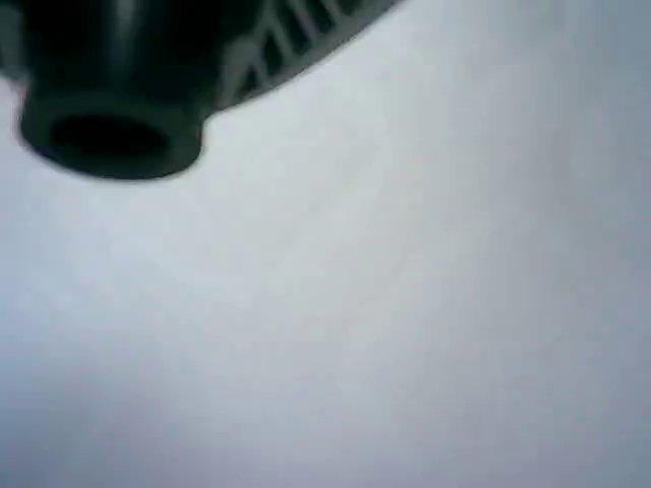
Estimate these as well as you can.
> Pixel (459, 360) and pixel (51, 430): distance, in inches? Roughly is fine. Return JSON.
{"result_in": 8}
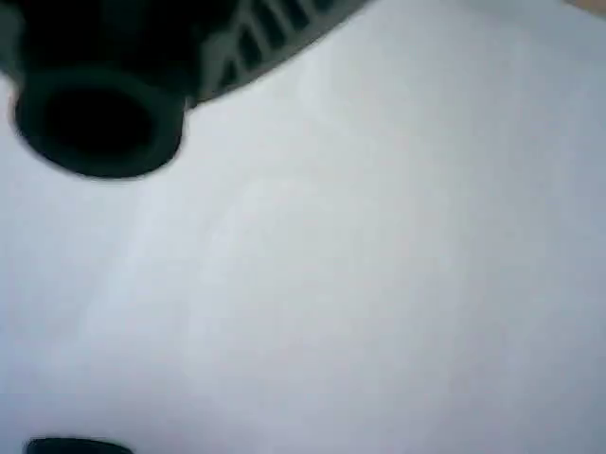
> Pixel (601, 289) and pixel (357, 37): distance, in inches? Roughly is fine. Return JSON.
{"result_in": 7}
